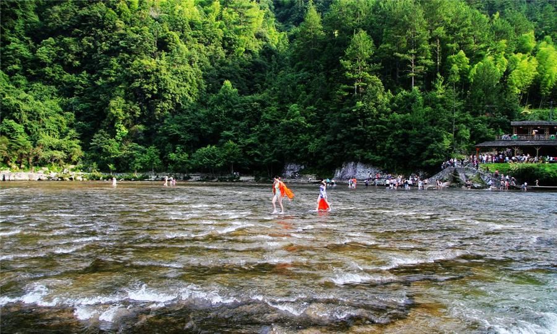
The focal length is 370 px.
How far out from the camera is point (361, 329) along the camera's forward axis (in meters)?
5.45

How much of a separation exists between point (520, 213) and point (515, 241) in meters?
9.33

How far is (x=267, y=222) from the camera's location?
1565cm

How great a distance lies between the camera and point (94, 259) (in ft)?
30.7

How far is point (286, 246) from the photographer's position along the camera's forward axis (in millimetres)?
10945

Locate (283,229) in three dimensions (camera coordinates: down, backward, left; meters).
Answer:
(2.34, -14.02, -0.17)

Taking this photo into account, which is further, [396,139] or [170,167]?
[170,167]

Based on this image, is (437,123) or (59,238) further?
(437,123)

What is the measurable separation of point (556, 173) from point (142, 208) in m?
44.6

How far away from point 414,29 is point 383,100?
16.7 meters

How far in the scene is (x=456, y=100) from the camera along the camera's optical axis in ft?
194

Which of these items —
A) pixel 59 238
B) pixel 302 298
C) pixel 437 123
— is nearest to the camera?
pixel 302 298

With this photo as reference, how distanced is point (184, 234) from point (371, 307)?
832cm

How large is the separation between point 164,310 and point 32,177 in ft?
224

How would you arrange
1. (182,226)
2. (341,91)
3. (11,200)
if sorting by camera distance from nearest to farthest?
(182,226), (11,200), (341,91)

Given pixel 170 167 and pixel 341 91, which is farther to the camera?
pixel 170 167

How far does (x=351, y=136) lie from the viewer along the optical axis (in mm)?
60094

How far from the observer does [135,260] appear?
30.3 ft

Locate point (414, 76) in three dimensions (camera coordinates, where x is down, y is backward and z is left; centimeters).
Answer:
(-1641, -6750, -2459)

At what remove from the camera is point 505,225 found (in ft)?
51.3

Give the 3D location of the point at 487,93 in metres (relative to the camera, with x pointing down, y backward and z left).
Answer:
(-12.02, -60.62, -33.96)

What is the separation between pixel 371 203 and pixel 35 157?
6980 cm

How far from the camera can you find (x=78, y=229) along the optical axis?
13.9 metres
